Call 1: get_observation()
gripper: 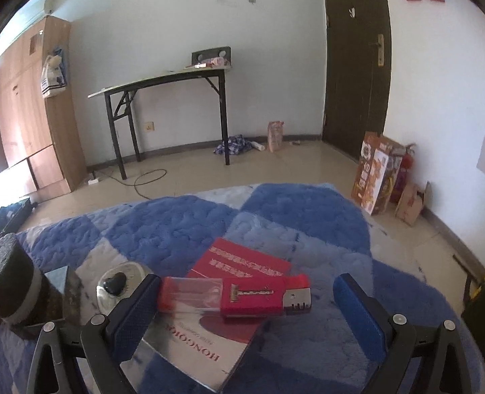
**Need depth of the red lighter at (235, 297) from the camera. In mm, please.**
100

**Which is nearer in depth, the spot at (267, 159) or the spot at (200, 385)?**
spot at (200, 385)

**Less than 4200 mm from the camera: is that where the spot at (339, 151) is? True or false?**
true

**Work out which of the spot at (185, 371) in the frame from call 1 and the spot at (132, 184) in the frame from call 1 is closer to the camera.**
spot at (185, 371) in the frame from call 1

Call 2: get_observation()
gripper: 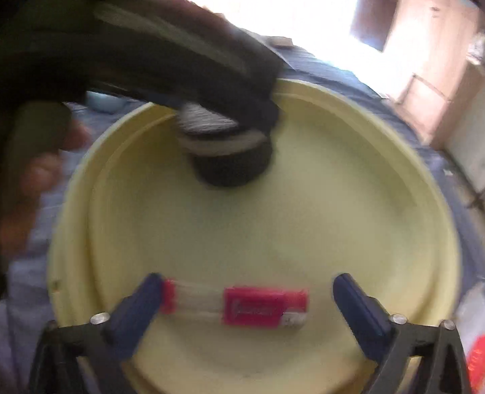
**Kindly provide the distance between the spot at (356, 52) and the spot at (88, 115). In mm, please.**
2377

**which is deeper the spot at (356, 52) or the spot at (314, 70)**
spot at (356, 52)

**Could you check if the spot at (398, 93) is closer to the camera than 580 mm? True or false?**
false

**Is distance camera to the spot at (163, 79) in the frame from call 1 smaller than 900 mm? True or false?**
false

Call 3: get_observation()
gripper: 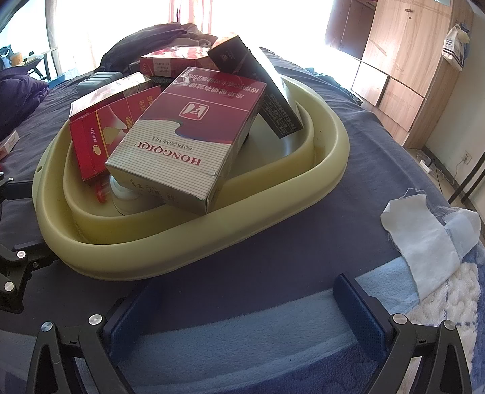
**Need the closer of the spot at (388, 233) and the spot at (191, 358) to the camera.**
spot at (191, 358)

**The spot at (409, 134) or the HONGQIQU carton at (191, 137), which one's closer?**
HONGQIQU carton at (191, 137)

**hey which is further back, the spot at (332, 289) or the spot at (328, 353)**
spot at (332, 289)

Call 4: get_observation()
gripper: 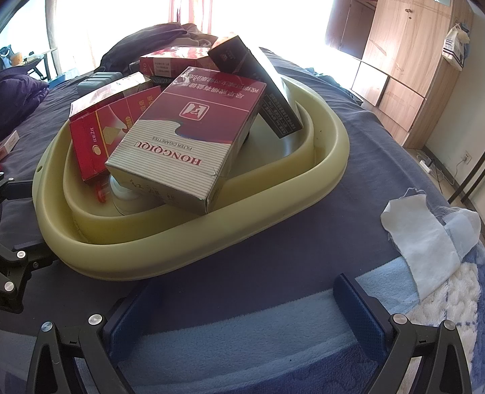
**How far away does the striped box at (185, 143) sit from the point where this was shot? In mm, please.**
86

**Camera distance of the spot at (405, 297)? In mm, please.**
87

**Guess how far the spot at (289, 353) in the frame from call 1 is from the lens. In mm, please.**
96

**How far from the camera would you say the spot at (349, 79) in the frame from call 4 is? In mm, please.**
1616

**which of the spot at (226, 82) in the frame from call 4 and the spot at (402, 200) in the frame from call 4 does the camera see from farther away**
spot at (402, 200) in the frame from call 4

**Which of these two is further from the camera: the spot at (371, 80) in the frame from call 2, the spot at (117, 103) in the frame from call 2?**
spot at (371, 80) in the frame from call 2

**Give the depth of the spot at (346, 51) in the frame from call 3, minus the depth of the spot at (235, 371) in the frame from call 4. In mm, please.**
1453

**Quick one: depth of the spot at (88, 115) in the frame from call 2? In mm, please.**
338

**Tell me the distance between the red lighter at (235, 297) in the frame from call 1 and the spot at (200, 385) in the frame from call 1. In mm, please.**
62

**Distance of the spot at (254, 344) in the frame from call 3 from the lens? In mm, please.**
77

